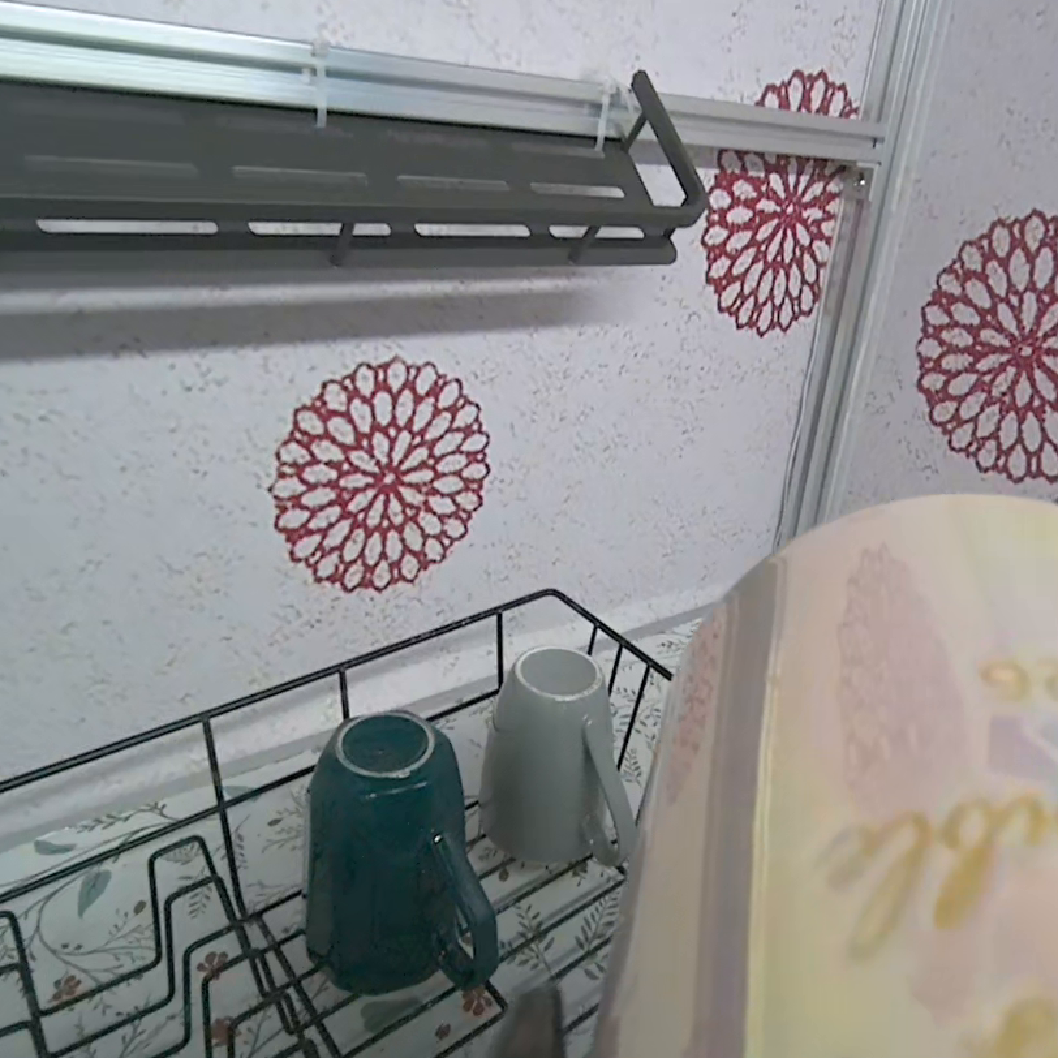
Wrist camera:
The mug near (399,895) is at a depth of forty-one centimetres.
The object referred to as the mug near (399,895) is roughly thirteen centimetres long.
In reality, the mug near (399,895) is seven centimetres wide.
